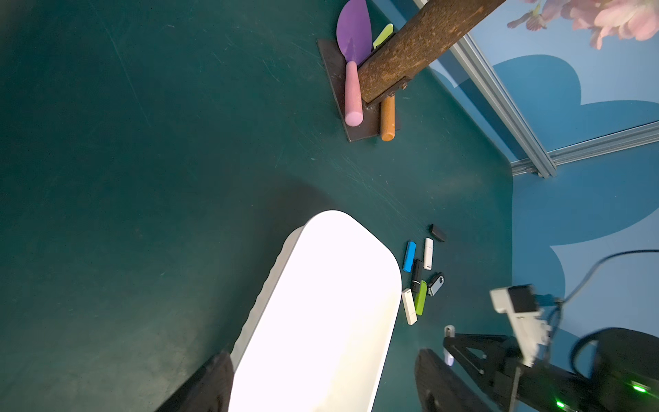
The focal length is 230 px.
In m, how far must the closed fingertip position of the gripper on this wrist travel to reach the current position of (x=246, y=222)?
0.187

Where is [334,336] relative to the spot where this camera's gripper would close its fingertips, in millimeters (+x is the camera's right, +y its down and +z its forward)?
(11, 101, 213)

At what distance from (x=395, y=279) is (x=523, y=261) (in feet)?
1.972

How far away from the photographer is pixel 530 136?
0.597 m

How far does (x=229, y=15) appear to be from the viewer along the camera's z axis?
26.0 cm

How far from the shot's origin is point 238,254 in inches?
9.73

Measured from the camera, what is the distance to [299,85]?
12.02 inches

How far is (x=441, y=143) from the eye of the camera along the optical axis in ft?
1.665

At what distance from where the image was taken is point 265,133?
0.274 metres

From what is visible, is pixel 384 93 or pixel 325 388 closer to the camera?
pixel 325 388

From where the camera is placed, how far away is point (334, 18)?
34.7 centimetres

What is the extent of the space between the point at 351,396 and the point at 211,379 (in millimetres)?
263

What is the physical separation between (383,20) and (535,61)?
333mm

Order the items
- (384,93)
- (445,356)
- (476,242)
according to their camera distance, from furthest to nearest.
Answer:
(476,242) > (445,356) > (384,93)

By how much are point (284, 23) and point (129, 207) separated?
0.897ft

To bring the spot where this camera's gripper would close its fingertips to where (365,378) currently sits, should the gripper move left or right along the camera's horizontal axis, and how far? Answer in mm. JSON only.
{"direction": "right", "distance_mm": 47}

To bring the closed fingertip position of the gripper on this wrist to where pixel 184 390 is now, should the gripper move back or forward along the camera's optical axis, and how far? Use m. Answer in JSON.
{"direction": "back", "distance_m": 0.024}

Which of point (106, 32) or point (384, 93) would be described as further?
point (384, 93)

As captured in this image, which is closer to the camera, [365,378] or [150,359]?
[150,359]

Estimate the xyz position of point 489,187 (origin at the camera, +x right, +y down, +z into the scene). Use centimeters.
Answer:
(44.8, -7.3, 63.3)

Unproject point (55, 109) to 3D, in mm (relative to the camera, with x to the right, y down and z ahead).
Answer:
(-210, -78, 179)

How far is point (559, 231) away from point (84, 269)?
36.90 inches

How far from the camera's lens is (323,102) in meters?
0.325

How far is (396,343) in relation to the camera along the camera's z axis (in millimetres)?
378

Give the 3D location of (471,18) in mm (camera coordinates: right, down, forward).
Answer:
(145, -185, 230)

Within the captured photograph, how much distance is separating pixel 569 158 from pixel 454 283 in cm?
52.5

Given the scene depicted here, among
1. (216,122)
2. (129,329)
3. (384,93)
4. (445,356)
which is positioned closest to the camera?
(129,329)
